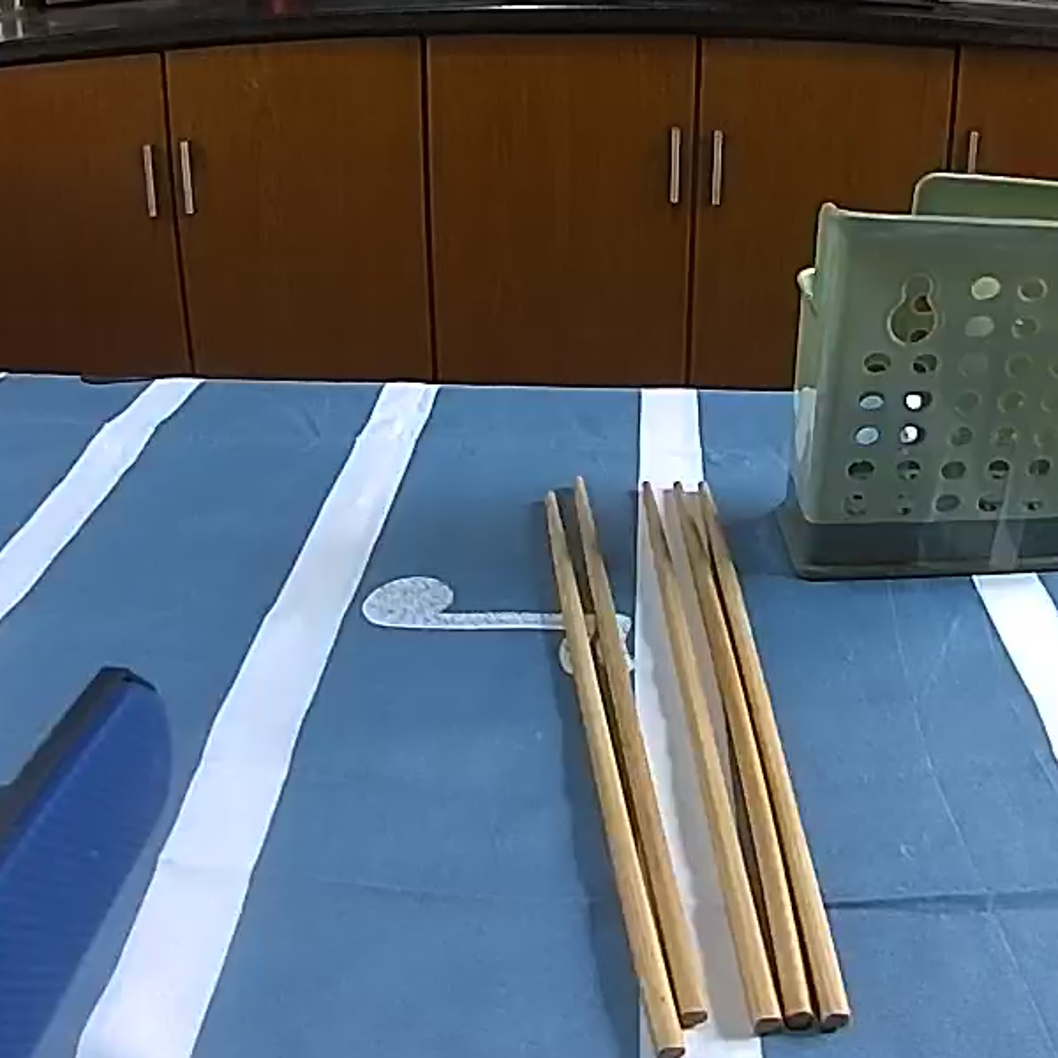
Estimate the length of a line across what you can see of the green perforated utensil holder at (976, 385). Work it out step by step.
Real span ≈ 15.8 cm
Opposite edges: (963, 574), (995, 177)
Span in the image = √((995 - 963)² + (574 - 177)²) = 398 px
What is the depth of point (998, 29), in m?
1.459
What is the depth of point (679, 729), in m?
0.329
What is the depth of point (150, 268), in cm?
152.8
